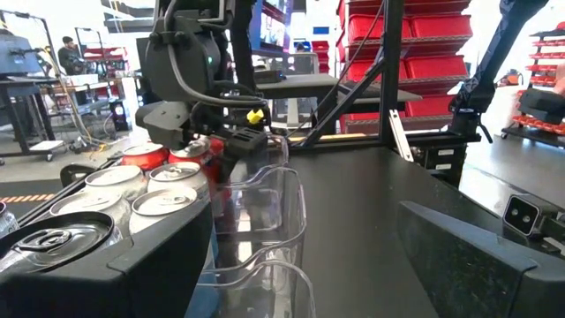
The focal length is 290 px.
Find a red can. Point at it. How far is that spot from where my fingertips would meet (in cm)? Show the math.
Where the fingertips would meet: pixel (311, 211), depth ≈ 11.0 cm
Red can: pixel (146, 155), depth ≈ 39.6 cm
Forward = object depth − fingertip depth = 39.6 − 11.0 = 28.6 cm
Right of the fingertips ≈ -20.3 cm
Down from the fingertips ≈ -2.7 cm
Straight-line distance = √(forward² + right² + down²) = √(28.6² + (-20.3)² + (-2.7)²) = 35.2 cm
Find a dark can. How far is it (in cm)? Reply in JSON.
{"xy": [57, 239], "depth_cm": 14.4}
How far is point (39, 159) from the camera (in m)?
3.50
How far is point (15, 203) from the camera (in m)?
2.39
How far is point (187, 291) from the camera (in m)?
0.08
